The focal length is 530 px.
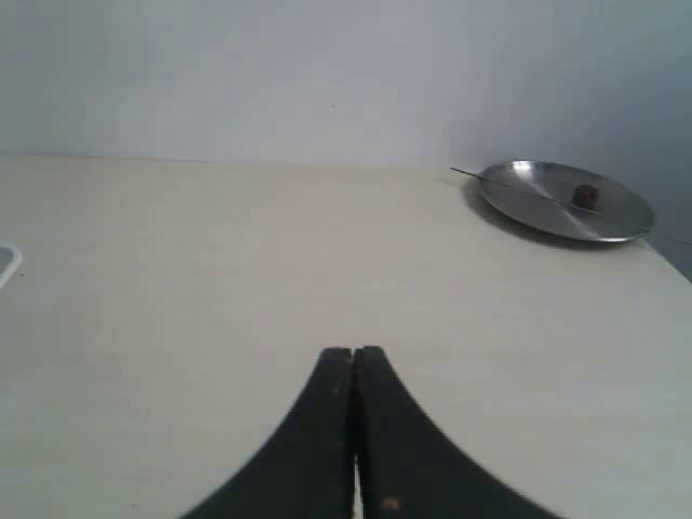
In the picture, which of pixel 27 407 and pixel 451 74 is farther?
pixel 451 74

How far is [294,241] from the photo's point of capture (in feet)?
1.737

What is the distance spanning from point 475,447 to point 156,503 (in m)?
0.194

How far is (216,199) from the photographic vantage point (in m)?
0.588

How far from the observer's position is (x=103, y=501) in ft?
0.957

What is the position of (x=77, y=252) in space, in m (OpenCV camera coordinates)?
(-0.238, 0.012, 0.479)

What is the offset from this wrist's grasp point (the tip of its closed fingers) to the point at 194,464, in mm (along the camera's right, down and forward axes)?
(-90, 99, 195)

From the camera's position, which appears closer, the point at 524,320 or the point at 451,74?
the point at 524,320

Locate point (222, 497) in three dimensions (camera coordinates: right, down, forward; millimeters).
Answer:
(-15, 32, 66)

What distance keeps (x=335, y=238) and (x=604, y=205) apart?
340 mm

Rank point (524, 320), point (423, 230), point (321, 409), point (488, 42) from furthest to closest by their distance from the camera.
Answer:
point (488, 42) > point (423, 230) > point (524, 320) > point (321, 409)

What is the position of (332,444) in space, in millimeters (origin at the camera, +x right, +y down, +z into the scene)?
(-2, 30, 78)

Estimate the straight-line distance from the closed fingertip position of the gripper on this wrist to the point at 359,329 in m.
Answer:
0.312

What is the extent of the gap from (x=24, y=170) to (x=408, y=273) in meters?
0.440

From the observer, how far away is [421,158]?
70.0 cm

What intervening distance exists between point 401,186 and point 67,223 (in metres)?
0.371

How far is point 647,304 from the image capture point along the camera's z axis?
501 mm

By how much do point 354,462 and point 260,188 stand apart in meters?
0.539

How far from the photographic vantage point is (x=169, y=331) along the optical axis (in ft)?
1.330

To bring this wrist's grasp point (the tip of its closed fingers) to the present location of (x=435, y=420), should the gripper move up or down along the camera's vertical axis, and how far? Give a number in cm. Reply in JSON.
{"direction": "down", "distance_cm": 8.8}

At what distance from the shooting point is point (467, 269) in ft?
1.699

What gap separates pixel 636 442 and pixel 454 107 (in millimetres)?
433

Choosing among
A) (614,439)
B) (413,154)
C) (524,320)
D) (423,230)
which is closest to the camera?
(614,439)

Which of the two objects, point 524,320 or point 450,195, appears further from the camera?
point 450,195

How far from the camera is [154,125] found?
637 millimetres

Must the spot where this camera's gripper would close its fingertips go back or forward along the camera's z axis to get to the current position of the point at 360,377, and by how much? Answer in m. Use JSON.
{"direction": "back", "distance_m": 0.021}

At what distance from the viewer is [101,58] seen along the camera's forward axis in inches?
23.26
